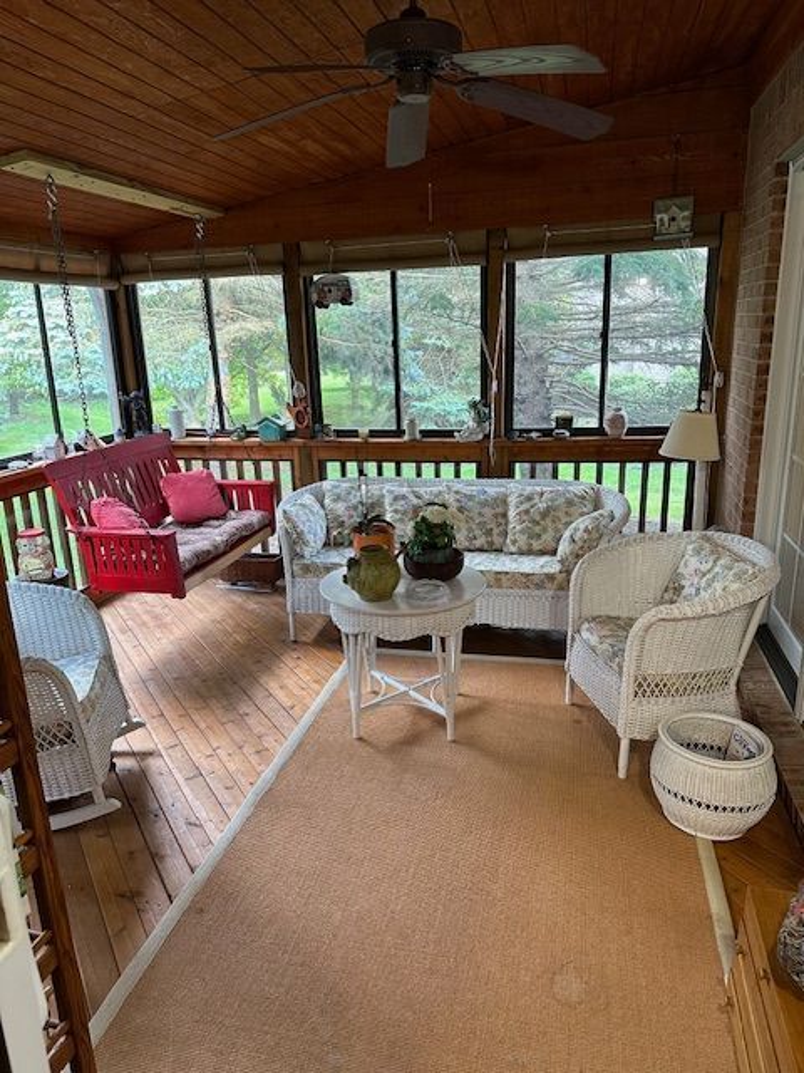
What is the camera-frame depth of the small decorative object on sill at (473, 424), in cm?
495.7
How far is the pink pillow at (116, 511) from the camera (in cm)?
421.1
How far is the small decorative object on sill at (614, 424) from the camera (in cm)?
475.0
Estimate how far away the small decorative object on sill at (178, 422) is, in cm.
554.3
